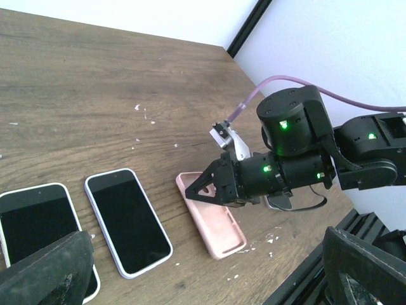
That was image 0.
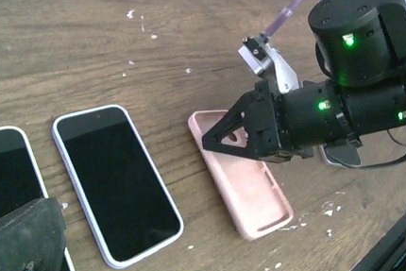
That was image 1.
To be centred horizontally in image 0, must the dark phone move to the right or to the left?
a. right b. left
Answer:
a.
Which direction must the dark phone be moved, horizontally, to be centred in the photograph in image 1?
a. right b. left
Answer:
a.
